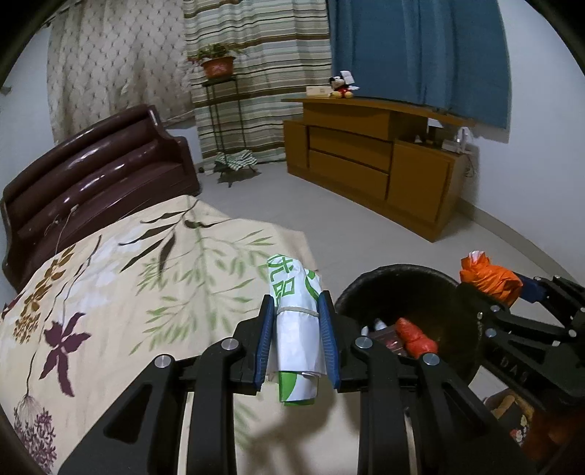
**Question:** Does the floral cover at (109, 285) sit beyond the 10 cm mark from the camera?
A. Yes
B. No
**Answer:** A.

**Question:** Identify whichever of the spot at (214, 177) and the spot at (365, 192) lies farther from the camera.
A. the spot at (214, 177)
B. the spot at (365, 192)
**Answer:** A.

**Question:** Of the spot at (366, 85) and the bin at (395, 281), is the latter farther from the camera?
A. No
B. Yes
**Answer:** A.

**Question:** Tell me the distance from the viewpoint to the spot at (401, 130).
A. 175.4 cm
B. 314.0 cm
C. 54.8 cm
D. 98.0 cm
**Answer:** D.

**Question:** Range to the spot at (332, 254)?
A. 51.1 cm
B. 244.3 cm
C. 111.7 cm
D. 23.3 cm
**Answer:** C.

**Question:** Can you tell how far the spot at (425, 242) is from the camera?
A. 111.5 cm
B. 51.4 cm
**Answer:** A.

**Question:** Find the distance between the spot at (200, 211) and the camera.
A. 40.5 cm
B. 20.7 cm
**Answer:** A.

